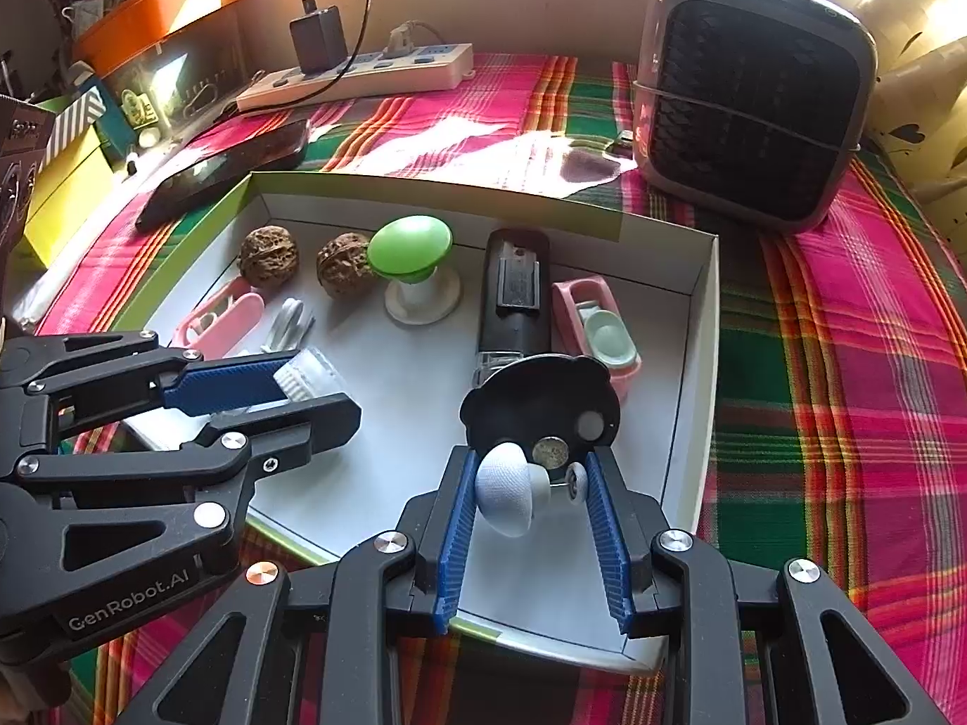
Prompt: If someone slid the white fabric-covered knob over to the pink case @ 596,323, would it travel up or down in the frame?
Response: Up.

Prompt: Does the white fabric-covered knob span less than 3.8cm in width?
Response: Yes.

